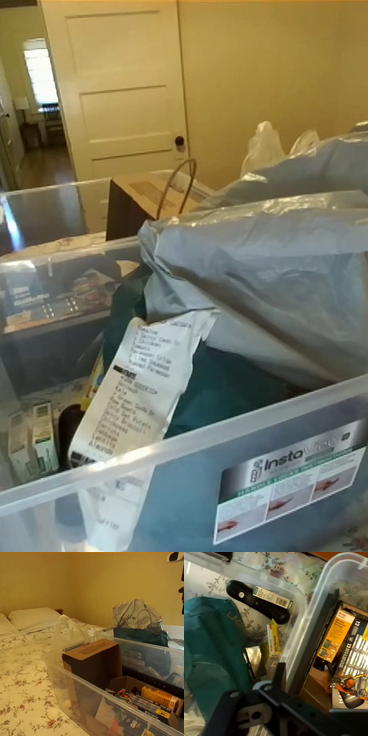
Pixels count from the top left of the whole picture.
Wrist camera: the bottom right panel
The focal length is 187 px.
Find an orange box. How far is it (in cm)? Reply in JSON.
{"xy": [336, 635], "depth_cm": 46.6}
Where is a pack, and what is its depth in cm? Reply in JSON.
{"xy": [362, 654], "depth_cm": 49.2}
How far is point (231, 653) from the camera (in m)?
0.441
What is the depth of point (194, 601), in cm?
46.4
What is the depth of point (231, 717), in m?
0.089
